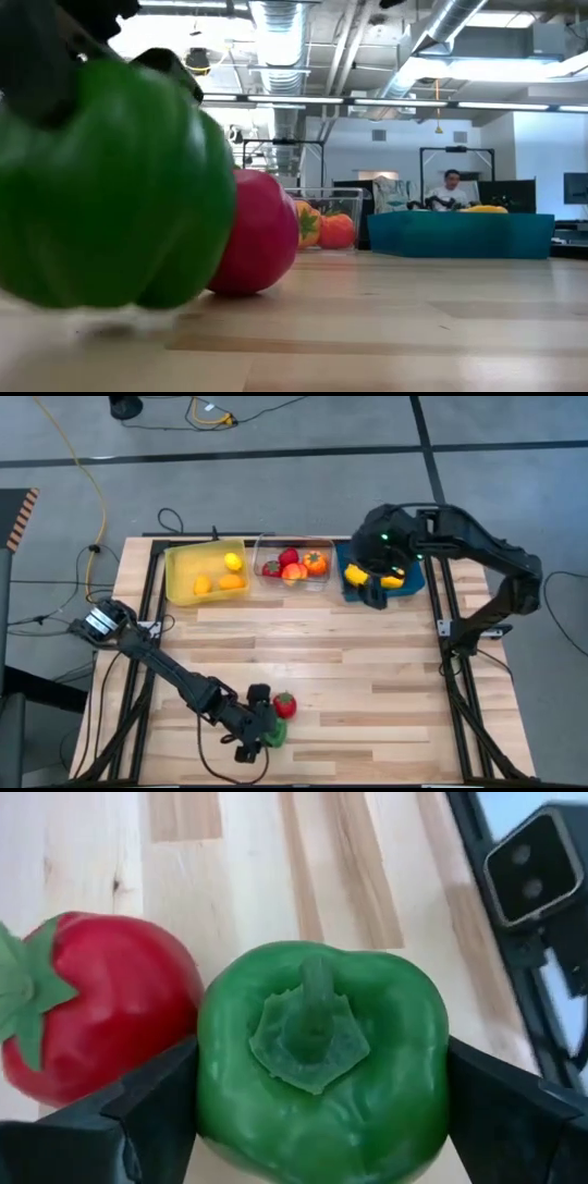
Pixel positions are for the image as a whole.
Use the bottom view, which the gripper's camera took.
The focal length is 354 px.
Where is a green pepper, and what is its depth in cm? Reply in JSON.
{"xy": [322, 1059], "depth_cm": 8.5}
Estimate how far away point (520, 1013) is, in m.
0.185
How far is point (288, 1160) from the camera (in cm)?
7.7
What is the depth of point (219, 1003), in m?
0.090
